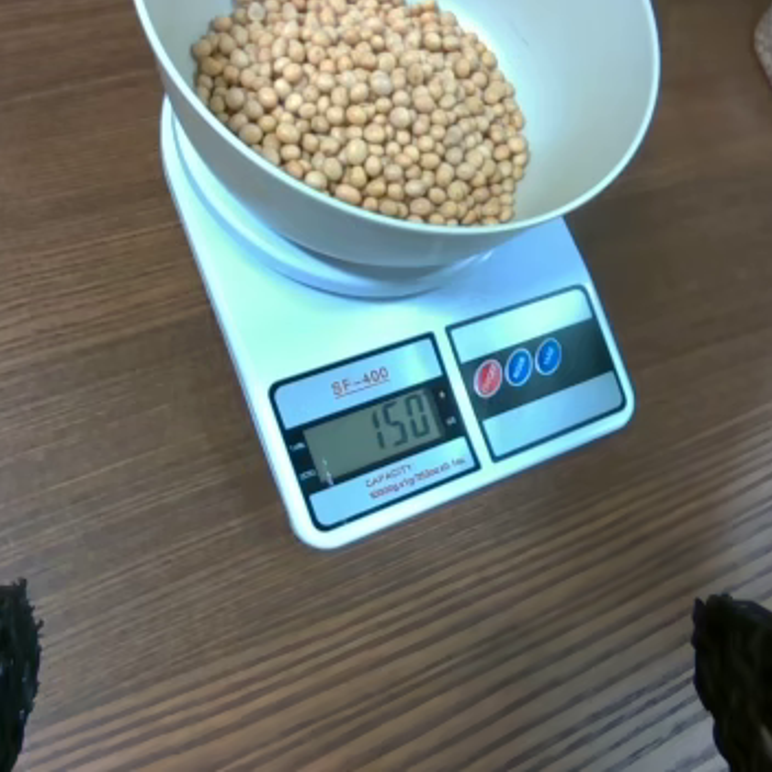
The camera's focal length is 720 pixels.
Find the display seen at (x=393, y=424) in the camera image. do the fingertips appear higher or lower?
lower
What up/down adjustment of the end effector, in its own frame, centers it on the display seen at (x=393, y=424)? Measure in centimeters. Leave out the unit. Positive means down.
5.9
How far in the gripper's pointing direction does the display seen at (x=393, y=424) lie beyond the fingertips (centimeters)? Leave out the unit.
15.9
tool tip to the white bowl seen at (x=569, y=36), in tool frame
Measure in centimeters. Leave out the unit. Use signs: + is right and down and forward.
6.9, -7.1, 22.2
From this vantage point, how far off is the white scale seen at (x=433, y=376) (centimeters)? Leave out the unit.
27.1
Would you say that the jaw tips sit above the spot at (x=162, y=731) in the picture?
yes
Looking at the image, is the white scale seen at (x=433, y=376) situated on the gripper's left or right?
right
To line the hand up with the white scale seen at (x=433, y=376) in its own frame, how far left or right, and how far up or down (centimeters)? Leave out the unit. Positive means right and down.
1.9, 4.6
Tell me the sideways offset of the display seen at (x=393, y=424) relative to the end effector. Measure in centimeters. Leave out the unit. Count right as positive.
0.4
